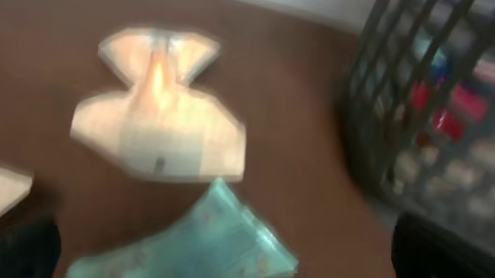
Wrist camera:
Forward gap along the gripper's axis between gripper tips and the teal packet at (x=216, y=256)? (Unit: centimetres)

Still 7.3 cm.

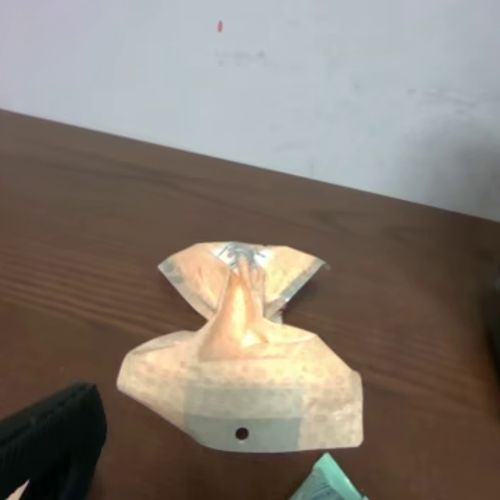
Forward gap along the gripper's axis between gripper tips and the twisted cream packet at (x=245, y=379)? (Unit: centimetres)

Still 12.9 cm.

